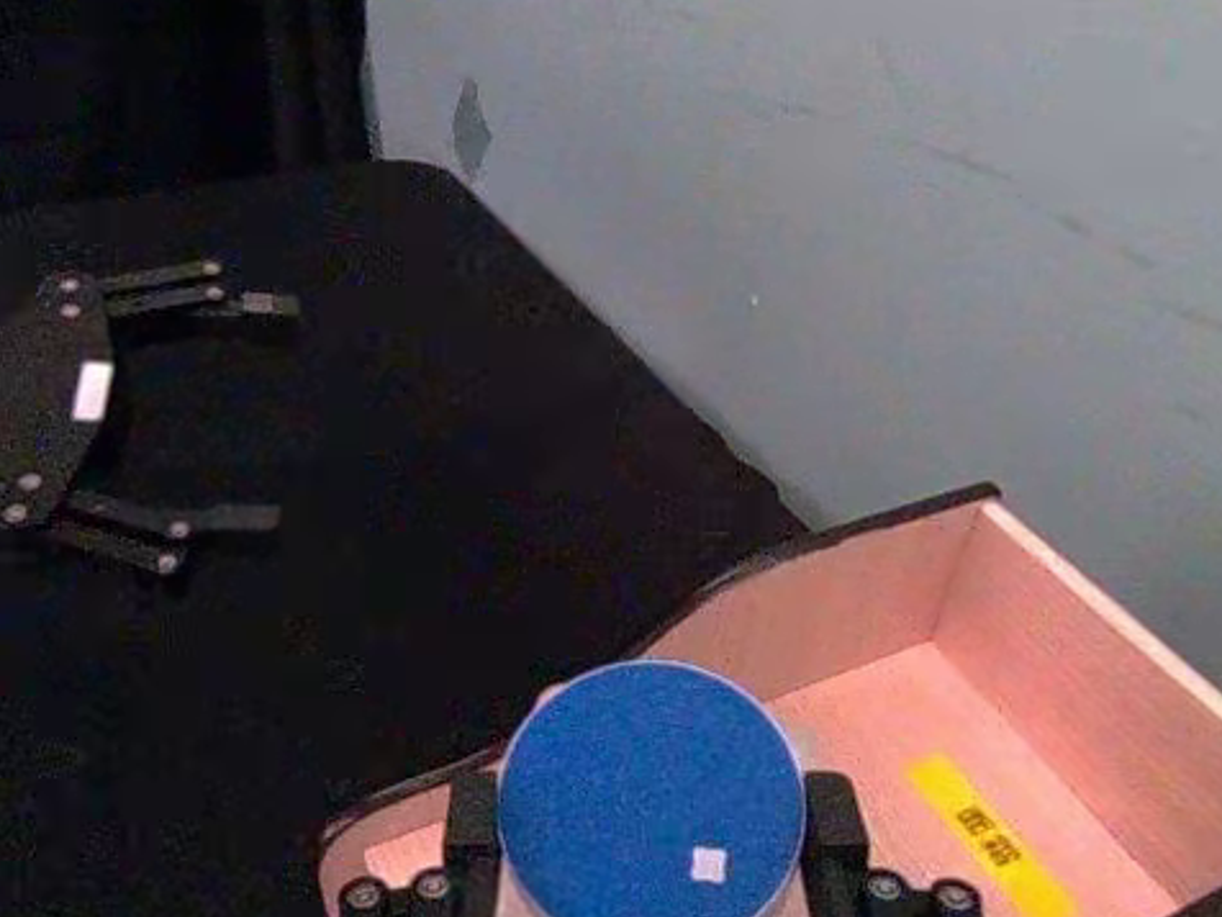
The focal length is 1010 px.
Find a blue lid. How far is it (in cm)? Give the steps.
Position in the image: (676, 869)
Opposite edges: (499, 809), (802, 809)
Size in the image = 802 - 499 = 303 px
Real size: about 4.6 cm
Distance = focal length * real size / size in the image = 1010 * 4.6 / 303 = 15.3 cm
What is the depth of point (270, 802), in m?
0.34
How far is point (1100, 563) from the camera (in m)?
0.34
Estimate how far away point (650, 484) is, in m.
0.49
